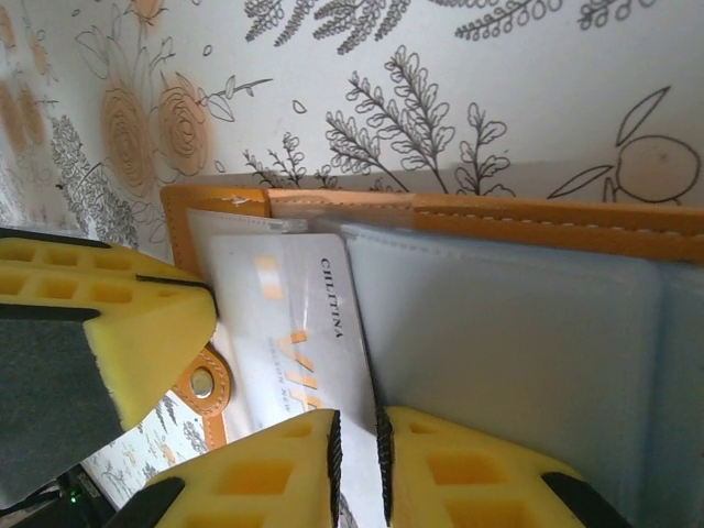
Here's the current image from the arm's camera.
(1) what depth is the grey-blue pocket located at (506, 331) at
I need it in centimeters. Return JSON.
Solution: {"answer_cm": 6.9}
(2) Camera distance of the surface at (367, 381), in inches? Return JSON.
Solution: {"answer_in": 3.7}
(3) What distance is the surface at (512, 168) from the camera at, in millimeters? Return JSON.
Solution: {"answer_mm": 69}
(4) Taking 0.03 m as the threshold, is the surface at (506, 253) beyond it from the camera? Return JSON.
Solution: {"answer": true}
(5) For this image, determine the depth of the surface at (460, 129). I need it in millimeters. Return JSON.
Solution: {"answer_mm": 73}
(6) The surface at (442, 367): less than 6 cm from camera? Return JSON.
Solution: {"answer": false}
